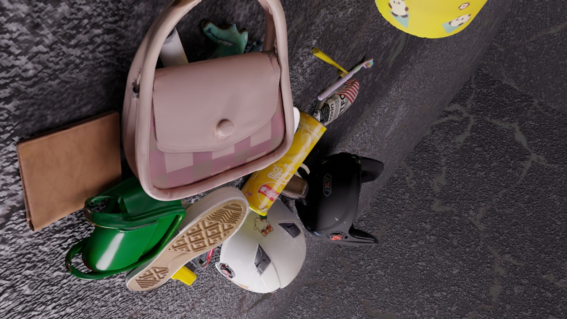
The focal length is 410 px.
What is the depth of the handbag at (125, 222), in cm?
48.5
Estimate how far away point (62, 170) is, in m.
0.405
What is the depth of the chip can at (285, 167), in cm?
79.9
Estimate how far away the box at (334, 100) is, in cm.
89.7
